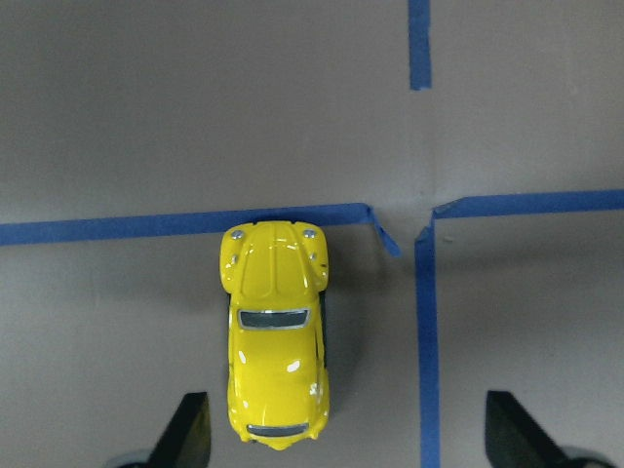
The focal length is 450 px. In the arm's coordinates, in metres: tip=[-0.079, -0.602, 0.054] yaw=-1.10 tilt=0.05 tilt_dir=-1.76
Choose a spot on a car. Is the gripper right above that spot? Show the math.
Car: pixel (274, 262)
Going straight down, the gripper lands at: (333, 331)
Error right in the image ≈ -0.027 m
Error up in the image ≈ 0.041 m
Image right, in the arm's axes = (cos(yaw), sin(yaw)) = (cos(-1.10), sin(-1.10)) = (0.454, -0.891)
Image up, in the arm's axes = (-sin(yaw), cos(yaw)) = (0.891, 0.454)
Move = error right · image right + error up · image up = -0.027 · (0.454, -0.891) + 0.041 · (0.891, 0.454) = (0.024, 0.043) m
Target = tip + move = (-0.079, -0.602) + (0.024, 0.043) = (-0.055, -0.559) m
Length of the move = √(0.024² + 0.043²) = 0.049 m
Lined up (within 0.02 m)? 0.049 ≥ 0.02, so no
